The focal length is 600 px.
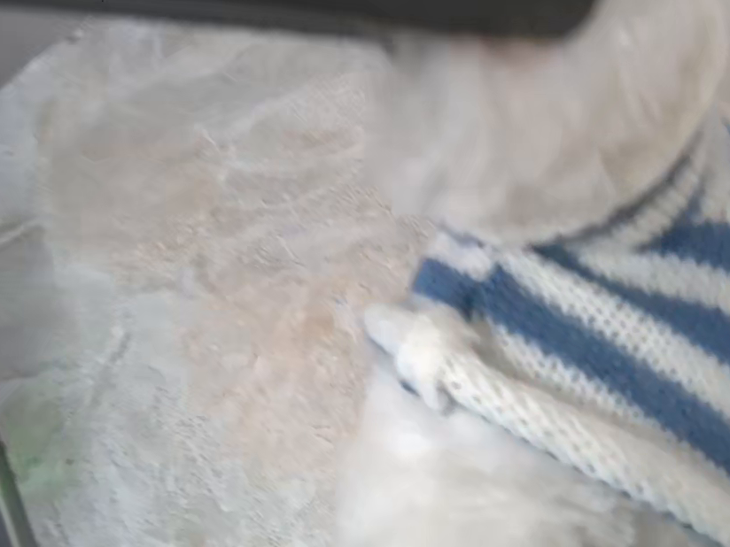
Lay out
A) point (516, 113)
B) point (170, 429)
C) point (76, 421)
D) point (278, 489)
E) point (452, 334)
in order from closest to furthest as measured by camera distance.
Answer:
point (516, 113)
point (452, 334)
point (278, 489)
point (170, 429)
point (76, 421)

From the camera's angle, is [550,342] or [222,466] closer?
[550,342]

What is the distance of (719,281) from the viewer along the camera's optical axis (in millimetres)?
89

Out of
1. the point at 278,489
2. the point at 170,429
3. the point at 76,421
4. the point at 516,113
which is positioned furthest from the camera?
the point at 76,421

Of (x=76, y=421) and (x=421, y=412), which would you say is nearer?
(x=421, y=412)

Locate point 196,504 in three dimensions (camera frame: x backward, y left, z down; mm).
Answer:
(-260, 66, 90)

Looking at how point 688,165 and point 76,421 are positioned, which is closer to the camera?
point 688,165

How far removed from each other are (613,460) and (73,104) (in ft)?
1.355

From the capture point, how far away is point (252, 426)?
0.267 metres

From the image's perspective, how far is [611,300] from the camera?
8.5 centimetres

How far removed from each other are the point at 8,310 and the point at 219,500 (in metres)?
0.171

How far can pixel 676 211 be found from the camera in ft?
0.289

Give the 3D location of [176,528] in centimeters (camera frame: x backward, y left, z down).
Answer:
(-25.9, 7.3, 9.8)

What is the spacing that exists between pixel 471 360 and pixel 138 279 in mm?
274

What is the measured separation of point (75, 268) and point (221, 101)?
4.49 inches

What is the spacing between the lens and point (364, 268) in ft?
0.919

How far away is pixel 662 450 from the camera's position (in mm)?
79

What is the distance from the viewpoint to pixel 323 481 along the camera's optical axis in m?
0.243

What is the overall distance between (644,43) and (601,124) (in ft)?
0.034

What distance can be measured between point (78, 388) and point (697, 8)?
308mm

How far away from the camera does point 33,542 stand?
0.929 feet

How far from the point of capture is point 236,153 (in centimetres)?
34.4

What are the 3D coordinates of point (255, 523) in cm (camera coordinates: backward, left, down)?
(-24.6, 4.1, 9.4)
